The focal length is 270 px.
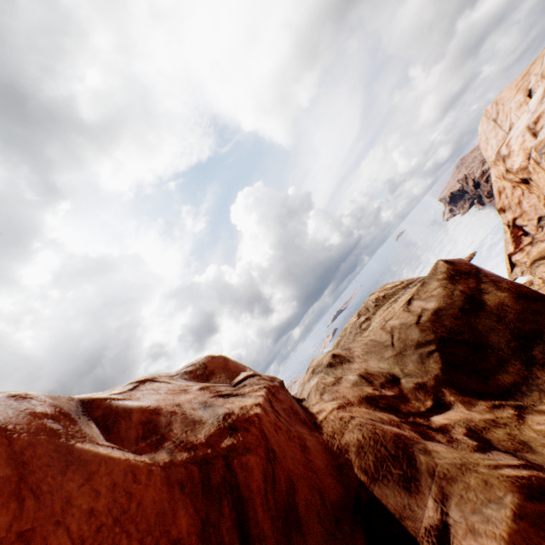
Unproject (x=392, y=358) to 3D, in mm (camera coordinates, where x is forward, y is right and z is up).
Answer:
(8172, 3588, -2566)

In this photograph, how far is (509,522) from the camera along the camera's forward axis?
9.48ft

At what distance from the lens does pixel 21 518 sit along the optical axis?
88.5 inches

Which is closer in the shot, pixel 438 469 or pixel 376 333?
pixel 438 469

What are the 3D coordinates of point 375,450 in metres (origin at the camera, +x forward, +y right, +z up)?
(4.50, 1.69, -2.93)

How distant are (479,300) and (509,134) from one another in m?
28.3

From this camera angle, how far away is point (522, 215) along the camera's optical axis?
58.4 meters

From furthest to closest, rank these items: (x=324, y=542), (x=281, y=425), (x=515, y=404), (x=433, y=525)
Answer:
(x=515, y=404)
(x=281, y=425)
(x=324, y=542)
(x=433, y=525)

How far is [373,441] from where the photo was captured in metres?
4.61

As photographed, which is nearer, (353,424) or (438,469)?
(438,469)

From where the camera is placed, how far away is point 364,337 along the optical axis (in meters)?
10.6

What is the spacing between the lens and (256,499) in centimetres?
331

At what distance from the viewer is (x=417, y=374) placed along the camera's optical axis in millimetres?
7148

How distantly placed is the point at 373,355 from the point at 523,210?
7128cm

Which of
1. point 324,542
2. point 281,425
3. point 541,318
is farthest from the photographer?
point 541,318

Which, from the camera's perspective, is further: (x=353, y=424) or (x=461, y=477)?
(x=353, y=424)

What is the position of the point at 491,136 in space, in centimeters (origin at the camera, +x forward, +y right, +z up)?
(5619, 4521, 2801)

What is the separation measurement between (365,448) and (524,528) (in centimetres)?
208

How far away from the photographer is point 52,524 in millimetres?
2346

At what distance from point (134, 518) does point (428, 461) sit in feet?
12.6

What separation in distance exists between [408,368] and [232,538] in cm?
614

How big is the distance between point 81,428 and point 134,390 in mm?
2445

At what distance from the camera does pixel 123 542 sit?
8.29 ft
